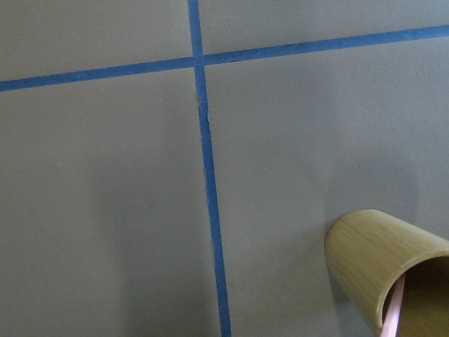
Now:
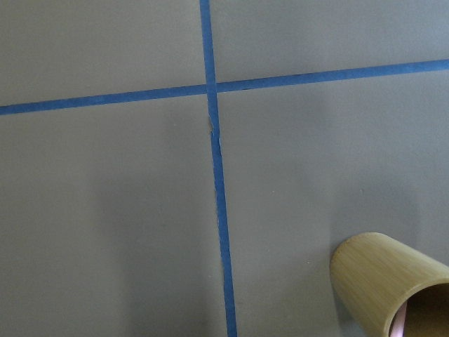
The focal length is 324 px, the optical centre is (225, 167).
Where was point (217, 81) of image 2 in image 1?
[204, 53]
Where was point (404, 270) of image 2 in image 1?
[400, 244]
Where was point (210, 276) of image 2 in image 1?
[200, 257]
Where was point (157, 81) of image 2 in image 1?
[141, 54]
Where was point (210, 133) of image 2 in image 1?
[198, 108]
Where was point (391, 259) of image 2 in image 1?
[386, 234]
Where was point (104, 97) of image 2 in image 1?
[86, 73]
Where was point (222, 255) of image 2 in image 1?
[212, 235]
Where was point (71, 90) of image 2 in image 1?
[52, 66]
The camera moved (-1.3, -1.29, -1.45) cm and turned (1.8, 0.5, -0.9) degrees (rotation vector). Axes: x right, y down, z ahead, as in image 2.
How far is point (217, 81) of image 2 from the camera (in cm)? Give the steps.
In image 1: (204, 53)
Lens distortion: small
With the camera's turn undone = (204, 53) rotated by (-1.8, -0.5, 0.9) degrees = (203, 64)
Parallax in y = 64 − 81 = -17 px
Pixels from centre = 64 − 167 = -103 px
Depth = (focal length × move down − pixels from centre × move ahead) ÷ parallax = (324 × (-1.29) − (-103) × (-1.45)) ÷ (-17) = (-417.96 − 149.35) ÷ (-17) = -567.31 ÷ (-17) = 33.4 cm
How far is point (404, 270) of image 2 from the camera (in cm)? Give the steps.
In image 1: (400, 244)
Lens distortion: small
With the camera's turn undone = (400, 244) rotated by (-1.8, -0.5, 0.9) degrees = (396, 257)
Parallax in y = 257 − 270 = -13 px
Pixels from centre = 257 − 167 = 90 px
Depth = (focal length × move down − pixels from centre × move ahead) ÷ parallax = (324 × (-1.29) − 90 × (-1.45)) ÷ (-13) = (-417.96 − (-130.5)) ÷ (-13) = -287.46 ÷ (-13) = 22.1 cm
